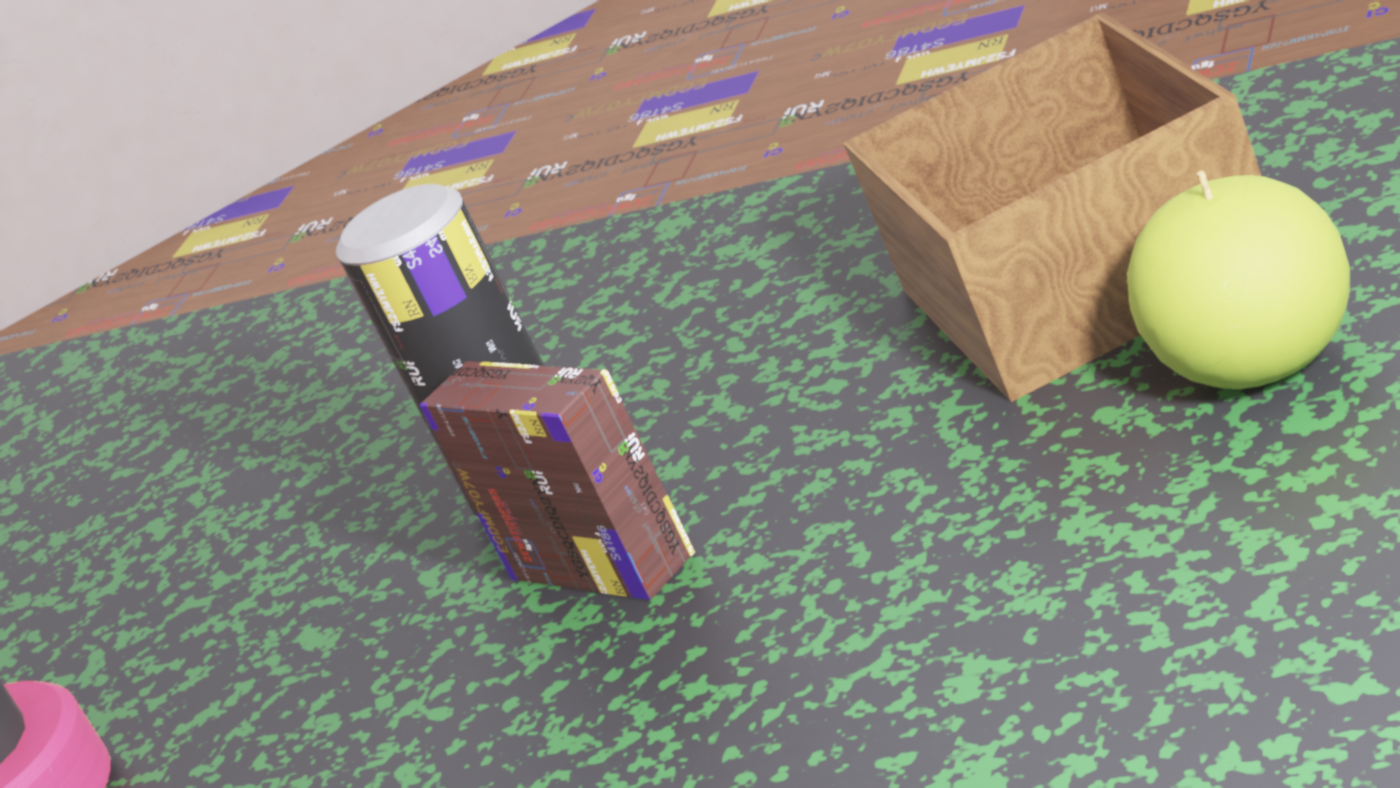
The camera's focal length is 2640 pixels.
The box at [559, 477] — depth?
95.8 cm.

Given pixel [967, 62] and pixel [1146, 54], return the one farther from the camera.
Pixel [967, 62].

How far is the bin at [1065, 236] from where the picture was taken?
97.1 cm.

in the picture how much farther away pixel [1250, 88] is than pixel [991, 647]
26.2 cm.

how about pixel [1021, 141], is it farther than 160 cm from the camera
Nope.

